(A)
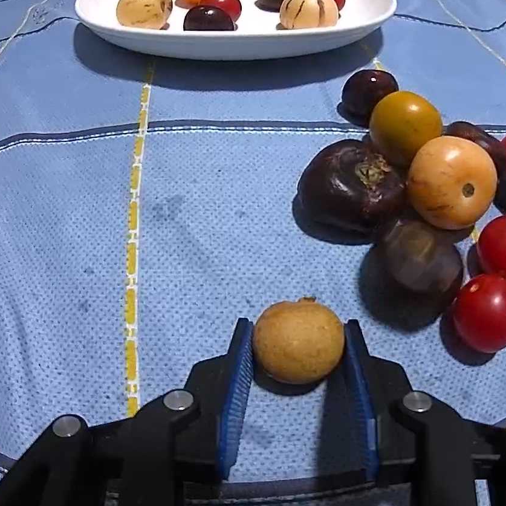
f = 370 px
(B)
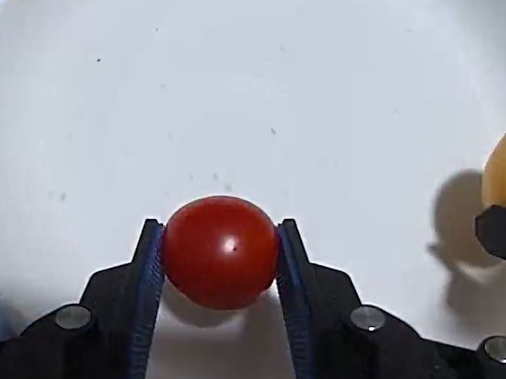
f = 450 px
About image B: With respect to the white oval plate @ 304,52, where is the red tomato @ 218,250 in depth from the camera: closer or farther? Closer.
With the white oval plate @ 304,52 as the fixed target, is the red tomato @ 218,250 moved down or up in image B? Up.
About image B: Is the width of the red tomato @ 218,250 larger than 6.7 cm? No.
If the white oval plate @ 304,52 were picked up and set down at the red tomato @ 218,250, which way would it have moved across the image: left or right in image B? Left.
